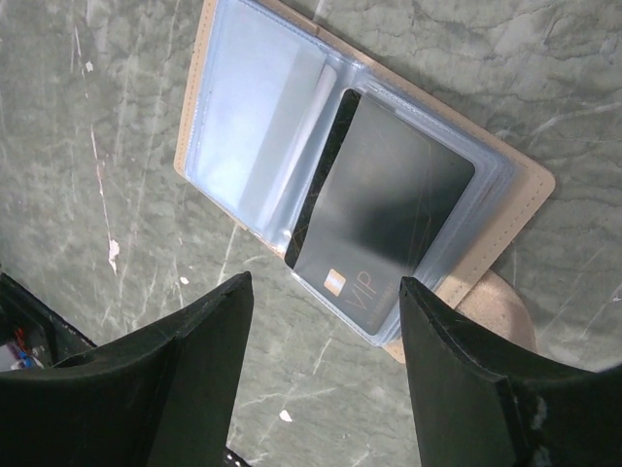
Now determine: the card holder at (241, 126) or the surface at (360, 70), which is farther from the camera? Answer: My answer is the card holder at (241, 126).
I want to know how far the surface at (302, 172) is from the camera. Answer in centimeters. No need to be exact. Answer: 18cm.
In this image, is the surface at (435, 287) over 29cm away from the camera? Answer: no
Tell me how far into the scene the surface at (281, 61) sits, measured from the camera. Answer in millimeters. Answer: Close to 165mm.
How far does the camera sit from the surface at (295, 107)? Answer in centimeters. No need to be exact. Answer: Around 17cm.
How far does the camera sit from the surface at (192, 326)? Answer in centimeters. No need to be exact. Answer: That's 10cm.
